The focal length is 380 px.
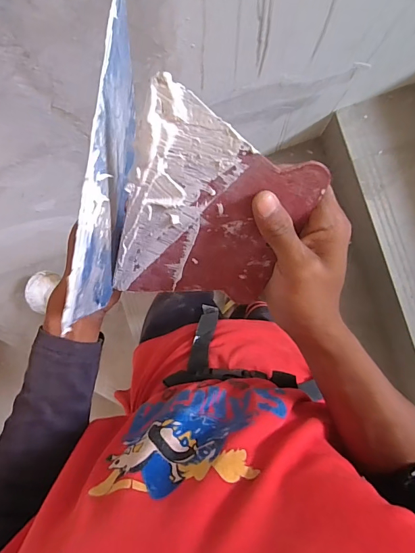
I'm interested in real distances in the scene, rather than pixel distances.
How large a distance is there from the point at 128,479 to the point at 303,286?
0.543ft

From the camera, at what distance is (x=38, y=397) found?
334mm

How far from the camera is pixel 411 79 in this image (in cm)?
90.8

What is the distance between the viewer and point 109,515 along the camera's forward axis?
8.64 inches

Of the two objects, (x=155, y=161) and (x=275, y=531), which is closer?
(x=275, y=531)

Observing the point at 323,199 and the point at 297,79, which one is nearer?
the point at 323,199

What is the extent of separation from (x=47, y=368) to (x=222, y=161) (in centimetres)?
23.5

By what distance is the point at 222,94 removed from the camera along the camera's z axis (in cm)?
68.7

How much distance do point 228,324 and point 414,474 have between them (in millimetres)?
291

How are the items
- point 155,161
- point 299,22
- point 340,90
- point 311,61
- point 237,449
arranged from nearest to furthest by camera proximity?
point 155,161 → point 237,449 → point 299,22 → point 311,61 → point 340,90

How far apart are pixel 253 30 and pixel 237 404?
0.492 metres

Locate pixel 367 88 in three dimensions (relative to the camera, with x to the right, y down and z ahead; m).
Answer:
(0.367, -0.431, 0.878)

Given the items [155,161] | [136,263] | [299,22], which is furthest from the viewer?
[299,22]

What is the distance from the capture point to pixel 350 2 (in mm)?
535

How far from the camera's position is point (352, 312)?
3.753 ft

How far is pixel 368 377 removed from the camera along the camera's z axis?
0.304 m

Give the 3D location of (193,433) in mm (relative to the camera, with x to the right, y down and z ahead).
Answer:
(-11, 121, 293)

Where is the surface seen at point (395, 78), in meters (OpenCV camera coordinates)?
(0.431, -0.454, 0.875)

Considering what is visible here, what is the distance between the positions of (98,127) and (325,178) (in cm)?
14.0

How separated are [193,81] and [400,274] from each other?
68.2 centimetres

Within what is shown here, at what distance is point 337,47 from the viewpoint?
650 mm

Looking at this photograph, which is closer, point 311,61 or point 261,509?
point 261,509

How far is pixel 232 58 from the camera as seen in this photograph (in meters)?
0.580
